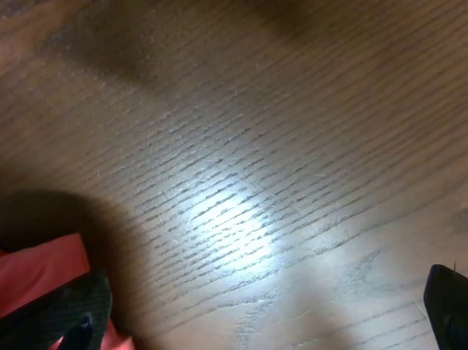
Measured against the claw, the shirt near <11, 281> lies left.
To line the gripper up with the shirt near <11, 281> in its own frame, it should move 123 millimeters left and 39 millimeters down.
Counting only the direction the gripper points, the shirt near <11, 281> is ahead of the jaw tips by 46 millimeters.
